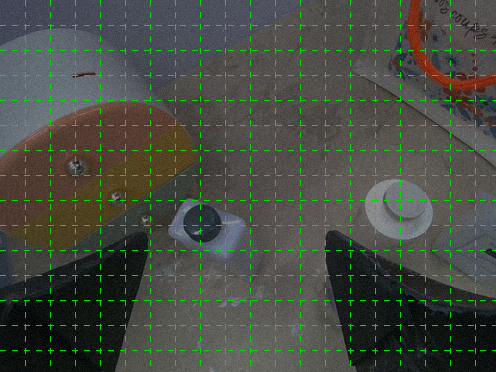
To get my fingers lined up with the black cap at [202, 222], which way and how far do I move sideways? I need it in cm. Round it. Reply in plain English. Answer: The left/right displacement of the black cap at [202, 222] relative to the tool tip is 4 cm left.
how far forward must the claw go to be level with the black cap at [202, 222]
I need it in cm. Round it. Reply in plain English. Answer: The remaining forward travel before the fingers are even with the black cap at [202, 222] is 9 cm.
